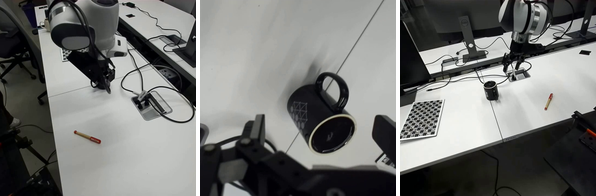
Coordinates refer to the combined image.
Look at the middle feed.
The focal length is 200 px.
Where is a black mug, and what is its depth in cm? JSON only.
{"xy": [315, 116], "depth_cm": 29.7}
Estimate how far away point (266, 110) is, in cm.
37.3
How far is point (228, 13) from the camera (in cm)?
27.2
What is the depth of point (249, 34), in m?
0.294
